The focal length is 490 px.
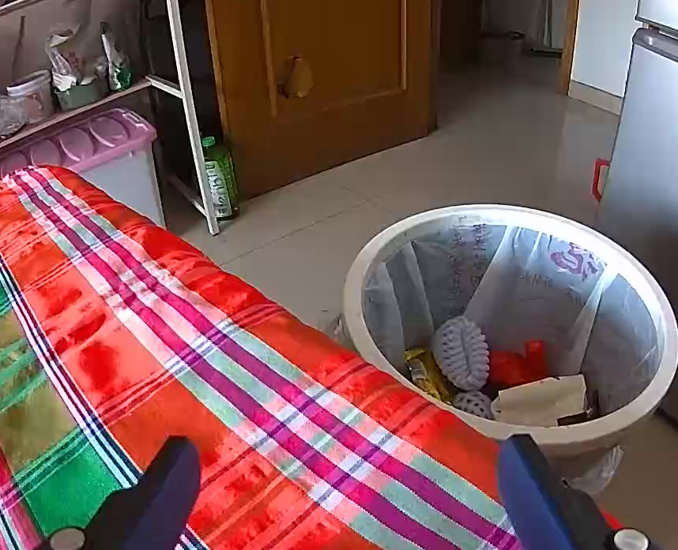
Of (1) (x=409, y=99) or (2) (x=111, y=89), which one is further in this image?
(1) (x=409, y=99)

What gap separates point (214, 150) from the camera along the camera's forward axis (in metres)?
1.20

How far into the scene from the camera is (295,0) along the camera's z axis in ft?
3.80

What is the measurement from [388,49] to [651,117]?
40.48 inches

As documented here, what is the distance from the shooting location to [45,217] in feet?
1.16

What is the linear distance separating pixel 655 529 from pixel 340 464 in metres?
0.71

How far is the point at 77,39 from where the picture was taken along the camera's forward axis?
0.98 m

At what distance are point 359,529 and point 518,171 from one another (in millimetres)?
1552

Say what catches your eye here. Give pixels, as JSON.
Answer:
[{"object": "pale tiled floor", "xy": [433, 196]}]

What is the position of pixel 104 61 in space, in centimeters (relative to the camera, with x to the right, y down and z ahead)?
(-61.3, -57.4, 108.7)

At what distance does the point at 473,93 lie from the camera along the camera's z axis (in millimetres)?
2197

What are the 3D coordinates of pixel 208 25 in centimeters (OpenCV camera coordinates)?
(-33.1, -64.0, 109.3)

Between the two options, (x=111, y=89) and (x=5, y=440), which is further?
(x=111, y=89)

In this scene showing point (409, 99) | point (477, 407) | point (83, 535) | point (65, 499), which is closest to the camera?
point (83, 535)

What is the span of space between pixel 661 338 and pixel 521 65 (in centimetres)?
297.6

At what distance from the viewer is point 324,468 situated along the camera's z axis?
17.7 cm

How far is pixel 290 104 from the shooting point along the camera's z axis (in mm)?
1318

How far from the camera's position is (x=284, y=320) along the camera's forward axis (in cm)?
24.8
